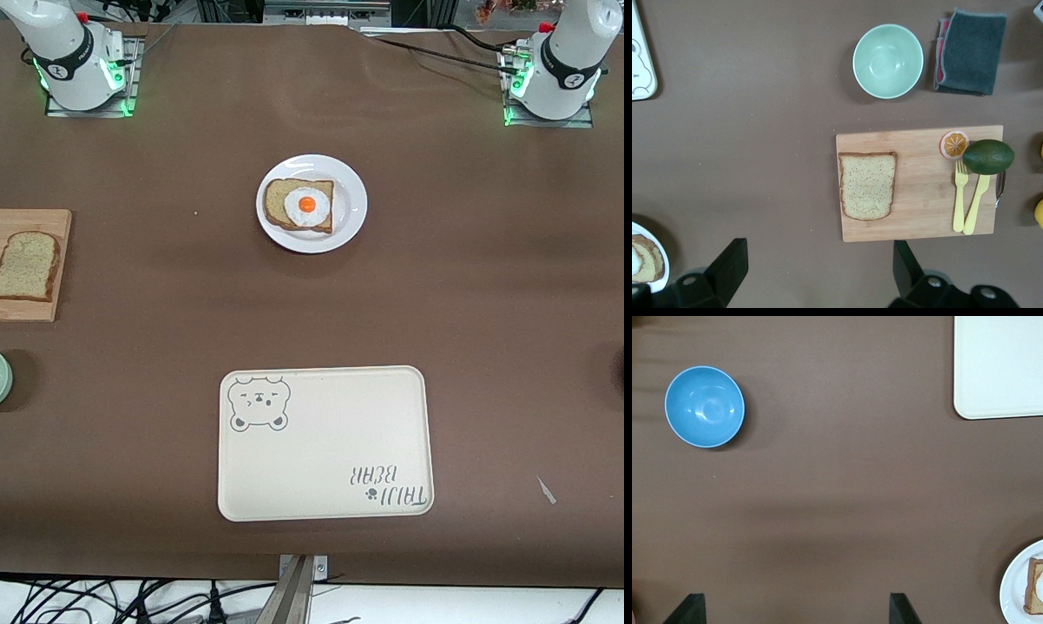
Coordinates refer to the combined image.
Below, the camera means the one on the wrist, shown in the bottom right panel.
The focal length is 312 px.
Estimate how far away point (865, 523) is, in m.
0.602
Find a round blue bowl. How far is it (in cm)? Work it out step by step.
Pixel: (705, 407)
Edge pixels: (664, 407), (745, 407)
Span in the image = 745 − 664 = 81 px
Real span ≈ 13.8 cm
Depth = focal length × real span ÷ span in the image = 312 × 13.8 ÷ 81 = 53.2 cm
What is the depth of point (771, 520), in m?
0.602
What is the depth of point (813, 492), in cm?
59.3
